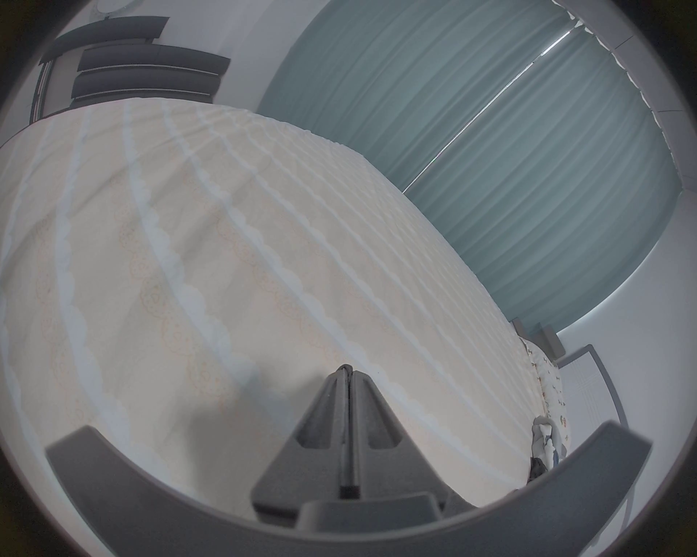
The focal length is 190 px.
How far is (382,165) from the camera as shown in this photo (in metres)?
1.188

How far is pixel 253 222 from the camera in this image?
170 millimetres

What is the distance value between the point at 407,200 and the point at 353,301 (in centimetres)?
84.0

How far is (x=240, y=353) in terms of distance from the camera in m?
0.102

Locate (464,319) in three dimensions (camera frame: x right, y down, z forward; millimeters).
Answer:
(262, 94, 378)

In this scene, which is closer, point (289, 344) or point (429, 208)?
point (289, 344)

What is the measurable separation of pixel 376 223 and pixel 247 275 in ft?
0.975

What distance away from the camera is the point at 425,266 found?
1.351 feet

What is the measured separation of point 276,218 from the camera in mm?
194

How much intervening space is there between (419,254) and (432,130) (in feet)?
3.584

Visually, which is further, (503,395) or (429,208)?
(429,208)

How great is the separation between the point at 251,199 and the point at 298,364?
0.177 metres

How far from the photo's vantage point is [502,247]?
1044 millimetres

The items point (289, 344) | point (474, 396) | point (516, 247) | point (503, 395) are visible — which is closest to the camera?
point (289, 344)

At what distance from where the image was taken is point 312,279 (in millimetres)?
176

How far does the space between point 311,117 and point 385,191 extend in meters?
1.211

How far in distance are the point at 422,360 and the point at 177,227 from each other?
0.910 feet

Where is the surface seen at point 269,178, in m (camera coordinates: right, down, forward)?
(-0.110, -0.139, 0.233)

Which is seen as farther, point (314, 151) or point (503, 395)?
point (314, 151)

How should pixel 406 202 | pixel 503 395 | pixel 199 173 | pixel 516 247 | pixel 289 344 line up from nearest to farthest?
pixel 289 344 → pixel 199 173 → pixel 503 395 → pixel 406 202 → pixel 516 247

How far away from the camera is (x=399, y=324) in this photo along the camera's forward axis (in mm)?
220

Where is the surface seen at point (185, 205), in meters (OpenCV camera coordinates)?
(-0.142, -0.064, 0.126)

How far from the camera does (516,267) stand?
1041mm
